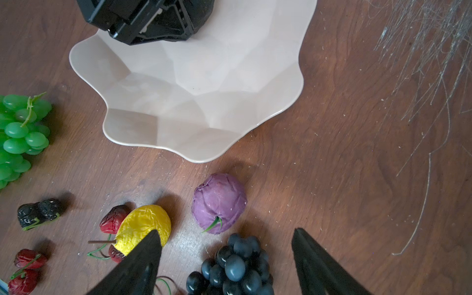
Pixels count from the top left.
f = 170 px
How far vertically does the fruit bowl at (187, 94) sit from the gripper's forward line, in the gripper's own frame in millimetres? No need to be exact. Leave out the unit. Positive means down. -> -42
gripper has to go right for the fruit bowl? -> No
which way to nudge the arm for the lemon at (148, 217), left or right -> left
